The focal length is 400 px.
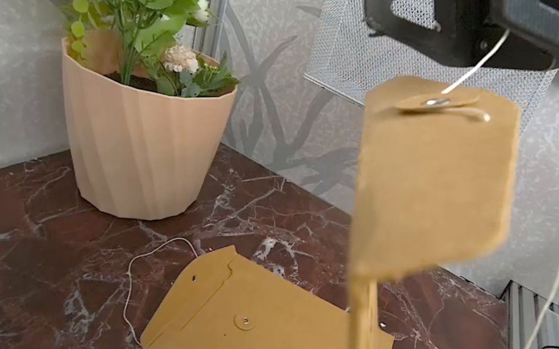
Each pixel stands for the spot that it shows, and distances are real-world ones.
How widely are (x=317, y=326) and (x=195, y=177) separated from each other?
25.1cm

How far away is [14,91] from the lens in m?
0.619

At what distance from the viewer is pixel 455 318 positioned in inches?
21.95

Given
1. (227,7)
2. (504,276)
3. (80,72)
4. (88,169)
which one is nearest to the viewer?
(80,72)

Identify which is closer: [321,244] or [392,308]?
[392,308]

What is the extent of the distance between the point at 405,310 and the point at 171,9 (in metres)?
0.484

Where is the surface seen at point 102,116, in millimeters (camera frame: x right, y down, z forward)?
(-188, -60, 492)

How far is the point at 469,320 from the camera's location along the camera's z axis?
0.561 m

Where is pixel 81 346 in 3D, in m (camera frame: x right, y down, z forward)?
(-0.178, 0.152, 0.419)

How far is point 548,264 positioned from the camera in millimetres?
629

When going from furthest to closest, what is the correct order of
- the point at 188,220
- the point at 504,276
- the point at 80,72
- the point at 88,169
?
the point at 504,276 → the point at 188,220 → the point at 88,169 → the point at 80,72

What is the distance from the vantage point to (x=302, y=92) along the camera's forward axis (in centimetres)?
79.2

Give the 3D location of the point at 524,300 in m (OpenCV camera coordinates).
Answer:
(0.428, 0.207, 0.625)

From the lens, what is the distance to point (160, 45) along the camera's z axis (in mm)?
550

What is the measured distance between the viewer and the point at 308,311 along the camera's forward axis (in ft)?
1.674

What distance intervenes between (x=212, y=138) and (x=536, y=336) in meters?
0.560

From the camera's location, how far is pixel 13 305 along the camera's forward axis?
44.2cm

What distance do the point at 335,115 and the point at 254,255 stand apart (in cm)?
32.1

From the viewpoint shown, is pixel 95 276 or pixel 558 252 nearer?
pixel 95 276

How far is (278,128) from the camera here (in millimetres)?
843

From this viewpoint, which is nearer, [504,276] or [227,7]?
[504,276]

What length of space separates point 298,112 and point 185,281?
0.412 meters

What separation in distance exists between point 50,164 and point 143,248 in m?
0.204
